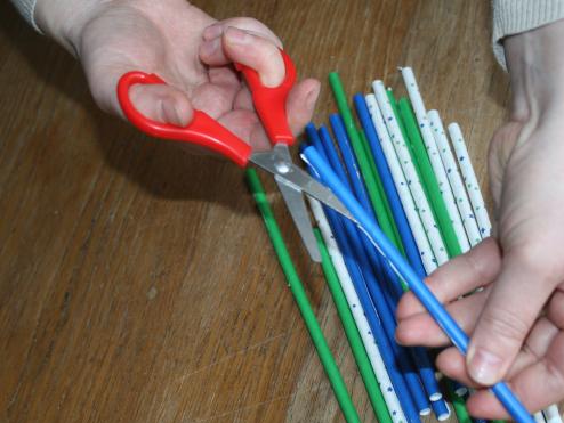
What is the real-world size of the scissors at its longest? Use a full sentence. Based on the photo, the length of the scissors is estimated at 13.3 cm.
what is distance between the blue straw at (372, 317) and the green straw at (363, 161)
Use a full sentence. The straight-line distance between the blue straw at (372, 317) and the green straw at (363, 161) is 9.6 cm.
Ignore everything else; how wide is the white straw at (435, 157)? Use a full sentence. The real-world width of the white straw at (435, 157) is close to 0.5 cm.
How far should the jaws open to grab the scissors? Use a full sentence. In reality, the scissors are 5.7 cm wide.
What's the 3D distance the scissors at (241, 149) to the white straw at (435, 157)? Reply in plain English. Straight-line distance, the scissors at (241, 149) to the white straw at (435, 157): 14.0 cm.
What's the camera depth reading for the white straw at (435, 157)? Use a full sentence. Measured from the camera, the white straw at (435, 157) is 70.8 cm away.
